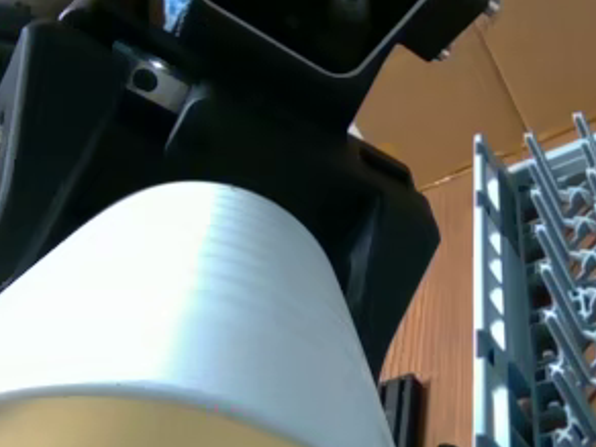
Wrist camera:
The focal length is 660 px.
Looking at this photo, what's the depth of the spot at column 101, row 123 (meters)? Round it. 0.15m
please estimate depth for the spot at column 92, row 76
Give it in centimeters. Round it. 15cm
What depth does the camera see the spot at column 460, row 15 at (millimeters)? 157mm
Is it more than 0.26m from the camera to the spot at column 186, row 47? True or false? false
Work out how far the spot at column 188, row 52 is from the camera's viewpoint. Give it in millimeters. 168mm
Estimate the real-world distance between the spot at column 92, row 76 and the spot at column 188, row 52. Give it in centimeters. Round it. 3cm
